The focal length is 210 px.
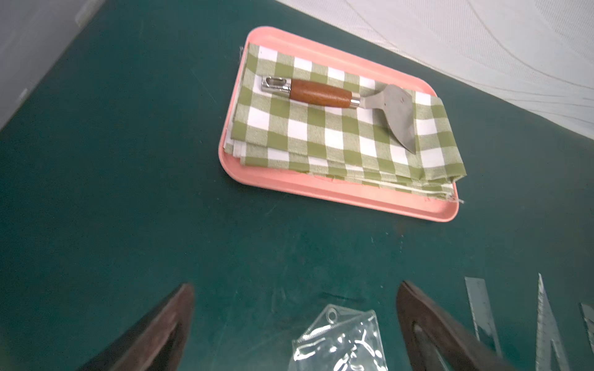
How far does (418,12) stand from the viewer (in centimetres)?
32.0

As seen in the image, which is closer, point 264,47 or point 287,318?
point 287,318

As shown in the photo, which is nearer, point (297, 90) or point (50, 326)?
point (50, 326)

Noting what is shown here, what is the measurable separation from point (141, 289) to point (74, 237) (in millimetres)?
66

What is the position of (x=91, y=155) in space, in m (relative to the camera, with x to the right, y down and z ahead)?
(-0.184, -0.021, 0.188)

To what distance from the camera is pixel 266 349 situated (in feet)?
0.57

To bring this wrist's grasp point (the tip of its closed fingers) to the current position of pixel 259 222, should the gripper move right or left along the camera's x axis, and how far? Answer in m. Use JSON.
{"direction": "left", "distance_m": 0.035}

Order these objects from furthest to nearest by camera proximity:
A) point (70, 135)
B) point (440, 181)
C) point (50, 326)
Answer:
1. point (440, 181)
2. point (70, 135)
3. point (50, 326)

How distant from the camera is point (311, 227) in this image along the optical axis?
0.22 meters

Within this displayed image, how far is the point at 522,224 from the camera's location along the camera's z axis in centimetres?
30.6

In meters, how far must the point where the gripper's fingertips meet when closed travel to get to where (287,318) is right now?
0.11

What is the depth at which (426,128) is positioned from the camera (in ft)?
0.96

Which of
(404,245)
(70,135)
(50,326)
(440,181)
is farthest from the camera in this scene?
(440,181)

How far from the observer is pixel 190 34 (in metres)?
0.26

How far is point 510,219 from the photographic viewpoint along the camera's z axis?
30.3 centimetres

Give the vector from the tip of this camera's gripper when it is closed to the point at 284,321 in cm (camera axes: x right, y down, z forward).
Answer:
(-0.8, 6.7, 8.9)

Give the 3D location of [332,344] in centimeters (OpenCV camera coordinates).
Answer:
(3.5, 13.9, 18.8)

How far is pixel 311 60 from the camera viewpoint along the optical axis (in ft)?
0.93

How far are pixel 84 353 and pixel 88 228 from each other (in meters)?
0.08

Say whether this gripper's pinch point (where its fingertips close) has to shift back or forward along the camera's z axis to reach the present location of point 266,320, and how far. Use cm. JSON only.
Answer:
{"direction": "forward", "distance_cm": 8.6}

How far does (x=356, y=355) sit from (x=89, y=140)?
0.31 m

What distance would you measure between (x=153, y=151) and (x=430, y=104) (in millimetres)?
362

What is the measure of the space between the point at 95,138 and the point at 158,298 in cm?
15.0

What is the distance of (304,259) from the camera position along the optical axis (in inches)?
8.13

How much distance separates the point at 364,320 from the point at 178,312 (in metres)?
0.18

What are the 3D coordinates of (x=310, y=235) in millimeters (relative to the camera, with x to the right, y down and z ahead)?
(17, 53, 216)

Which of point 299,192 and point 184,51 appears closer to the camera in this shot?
point 299,192
